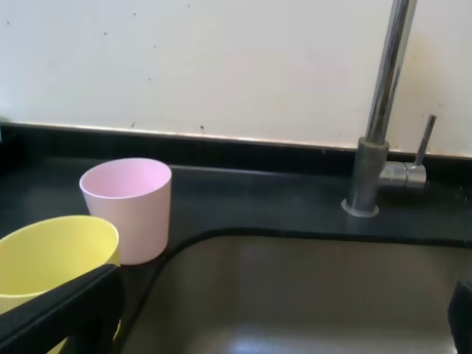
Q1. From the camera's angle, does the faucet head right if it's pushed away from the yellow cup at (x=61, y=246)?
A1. Yes

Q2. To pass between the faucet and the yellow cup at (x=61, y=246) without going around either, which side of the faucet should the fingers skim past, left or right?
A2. Left

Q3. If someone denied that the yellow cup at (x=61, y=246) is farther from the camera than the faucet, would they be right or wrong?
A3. Right

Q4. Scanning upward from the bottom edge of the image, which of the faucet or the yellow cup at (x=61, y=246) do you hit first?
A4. The yellow cup

